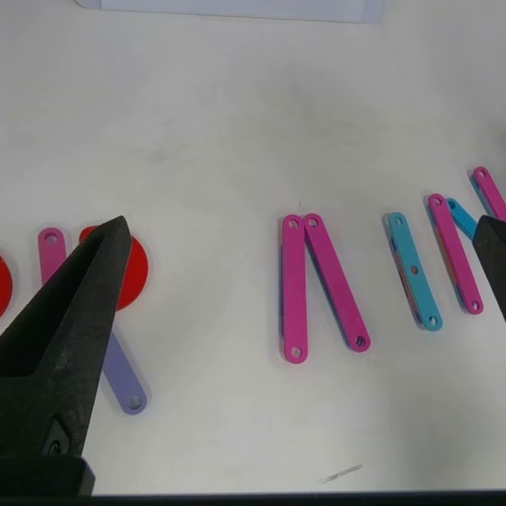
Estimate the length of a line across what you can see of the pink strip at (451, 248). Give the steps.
True span ≈ 12.9 cm
Opposite edges: (432, 194), (475, 313)
Span in pixels = √((475 − 432)² + (313 − 194)²) = 127 px
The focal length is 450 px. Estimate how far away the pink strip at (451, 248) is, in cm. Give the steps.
Distance from the camera = focal length × true span / span in pixels = 450 × 12.9 / 127 = 45.7 cm
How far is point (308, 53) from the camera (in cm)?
50.0
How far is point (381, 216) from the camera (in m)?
0.451
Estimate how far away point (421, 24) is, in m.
0.583
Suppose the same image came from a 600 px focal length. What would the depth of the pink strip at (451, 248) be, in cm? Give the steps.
Distance from the camera = focal length × true span / span in pixels = 600 × 12.9 / 127 = 60.9 cm
